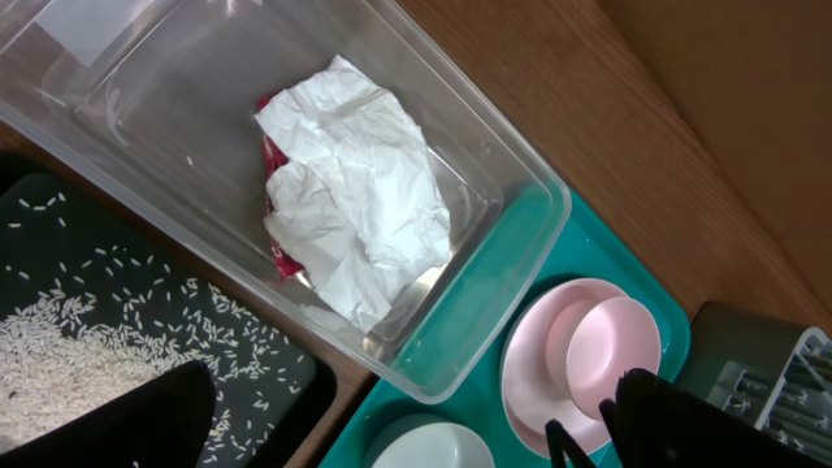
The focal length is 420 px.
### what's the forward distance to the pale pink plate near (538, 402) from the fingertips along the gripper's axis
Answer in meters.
about 0.241 meters

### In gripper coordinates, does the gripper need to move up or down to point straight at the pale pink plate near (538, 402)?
down

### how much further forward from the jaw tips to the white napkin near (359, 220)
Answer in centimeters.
about 20.8 centimeters

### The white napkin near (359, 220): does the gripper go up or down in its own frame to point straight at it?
down

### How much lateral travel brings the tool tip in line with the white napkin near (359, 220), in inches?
1.7 inches to the left

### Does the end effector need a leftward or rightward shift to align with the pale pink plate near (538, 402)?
right

